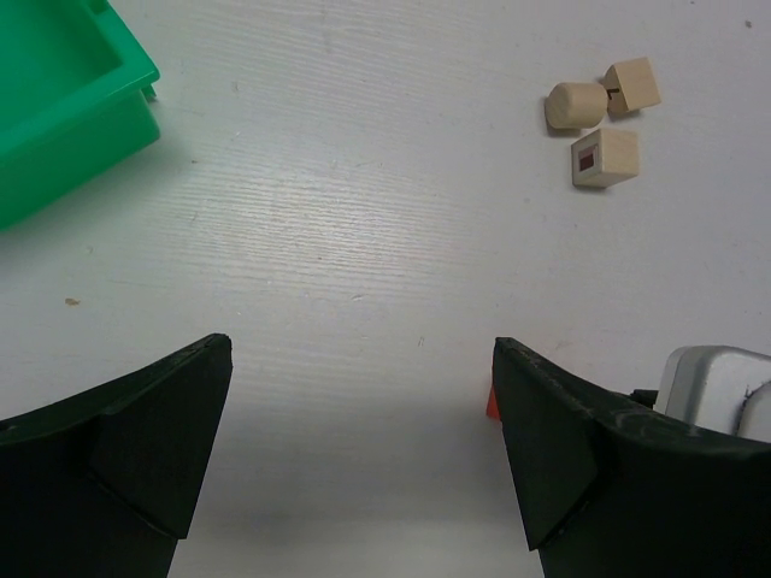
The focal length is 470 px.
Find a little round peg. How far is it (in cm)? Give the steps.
Pixel: (576, 105)
Edges: (545, 105), (606, 105)
Size in the image = 606 - 545 = 61 px
Physical size ≈ 3.9 cm
Distance = focal length · physical size / size in the image = 470 · 3.9 / 61 = 30.0 cm
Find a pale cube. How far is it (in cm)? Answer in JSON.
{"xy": [633, 86], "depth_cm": 32.5}
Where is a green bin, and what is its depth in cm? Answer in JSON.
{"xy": [60, 108], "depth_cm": 18.6}
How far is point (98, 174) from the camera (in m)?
0.258
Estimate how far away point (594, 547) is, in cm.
8.0
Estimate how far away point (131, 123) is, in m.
0.233
